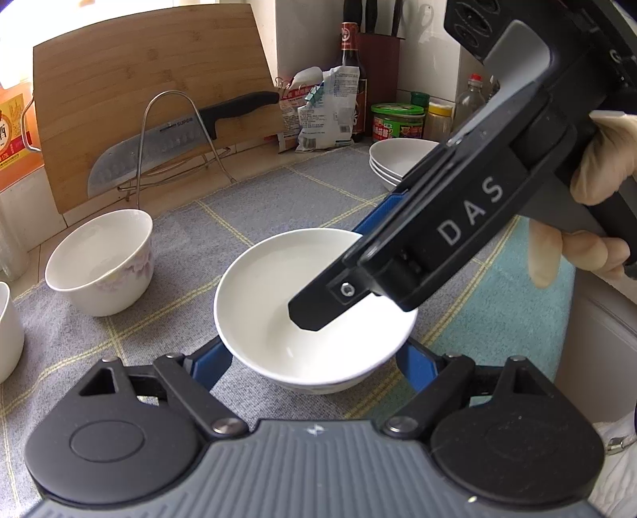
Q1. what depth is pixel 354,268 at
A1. Approx. 0.09 m.

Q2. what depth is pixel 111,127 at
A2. Approx. 0.27 m.

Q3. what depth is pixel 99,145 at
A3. Approx. 0.26 m.

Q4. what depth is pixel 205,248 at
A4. Approx. 0.28 m.

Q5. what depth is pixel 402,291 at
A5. Approx. 0.07 m.

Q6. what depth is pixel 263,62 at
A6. Approx. 0.38 m.

